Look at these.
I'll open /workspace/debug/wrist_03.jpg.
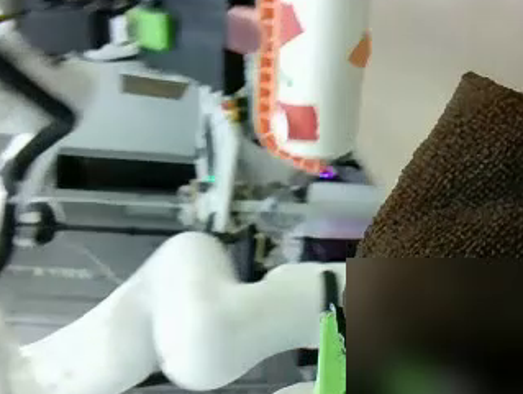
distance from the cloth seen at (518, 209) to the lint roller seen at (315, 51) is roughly 18.0 centimeters
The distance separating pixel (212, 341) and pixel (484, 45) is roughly 40.9 centimeters.
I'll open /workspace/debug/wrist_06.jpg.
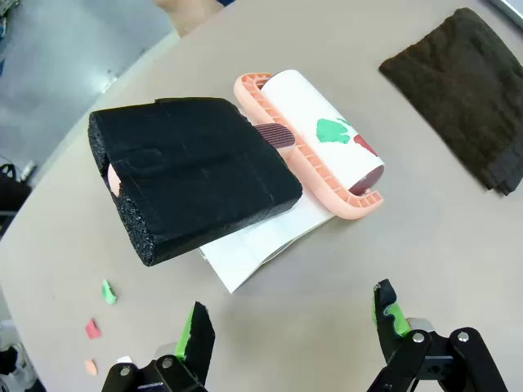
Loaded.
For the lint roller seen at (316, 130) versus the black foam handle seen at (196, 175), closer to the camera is the black foam handle.
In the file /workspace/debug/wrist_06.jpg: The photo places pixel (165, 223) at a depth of 10.8 centimeters.
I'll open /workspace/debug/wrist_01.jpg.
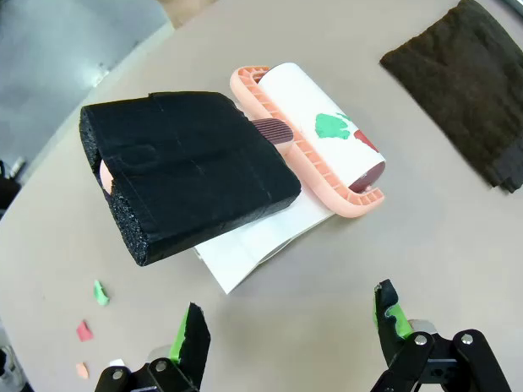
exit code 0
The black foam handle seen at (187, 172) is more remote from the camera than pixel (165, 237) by 2.0 centimeters.
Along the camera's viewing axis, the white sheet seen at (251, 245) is 18.8 centimeters out.
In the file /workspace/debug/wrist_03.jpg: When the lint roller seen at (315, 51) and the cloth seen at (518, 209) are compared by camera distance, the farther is the lint roller.
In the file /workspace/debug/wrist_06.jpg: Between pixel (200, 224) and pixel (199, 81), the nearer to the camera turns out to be pixel (200, 224).
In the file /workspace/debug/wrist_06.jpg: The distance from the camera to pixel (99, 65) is 123.6 centimeters.
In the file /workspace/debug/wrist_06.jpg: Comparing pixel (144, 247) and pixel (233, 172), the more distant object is pixel (233, 172).
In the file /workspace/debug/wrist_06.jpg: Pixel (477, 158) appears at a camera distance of 21.4 centimeters.
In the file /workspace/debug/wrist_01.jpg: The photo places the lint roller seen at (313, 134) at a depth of 19.5 centimeters.
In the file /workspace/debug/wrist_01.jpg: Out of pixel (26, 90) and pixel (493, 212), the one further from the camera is pixel (26, 90).
